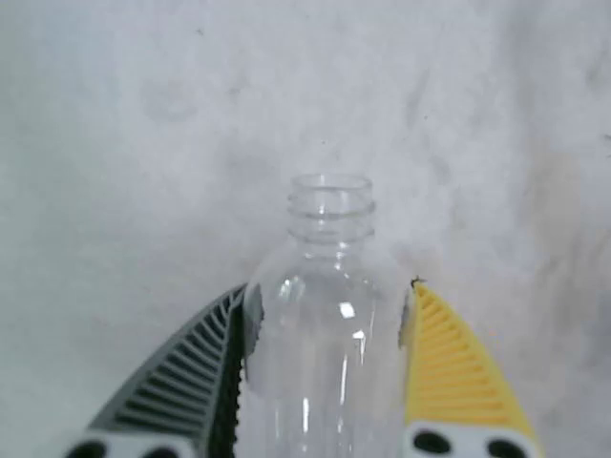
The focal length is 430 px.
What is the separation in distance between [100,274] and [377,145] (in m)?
0.10

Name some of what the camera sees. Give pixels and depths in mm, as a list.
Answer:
- bottle (326, 325): 129 mm

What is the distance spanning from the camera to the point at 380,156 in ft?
0.41

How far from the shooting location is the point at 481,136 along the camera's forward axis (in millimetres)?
122

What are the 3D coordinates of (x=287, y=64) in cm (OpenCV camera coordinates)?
(-0.5, -4.9, 12.5)

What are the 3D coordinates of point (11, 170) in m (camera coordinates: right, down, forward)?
(-0.095, -0.020, 0.139)

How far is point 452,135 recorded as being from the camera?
0.404 feet

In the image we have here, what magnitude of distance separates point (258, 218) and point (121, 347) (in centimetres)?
6.5

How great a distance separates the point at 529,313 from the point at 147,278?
119 millimetres

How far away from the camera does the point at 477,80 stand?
0.394 ft

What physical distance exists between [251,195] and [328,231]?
0.087ft

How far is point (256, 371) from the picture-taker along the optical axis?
0.13m

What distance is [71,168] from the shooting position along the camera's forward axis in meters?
0.14

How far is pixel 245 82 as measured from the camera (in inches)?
5.01

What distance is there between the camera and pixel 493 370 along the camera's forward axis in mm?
103
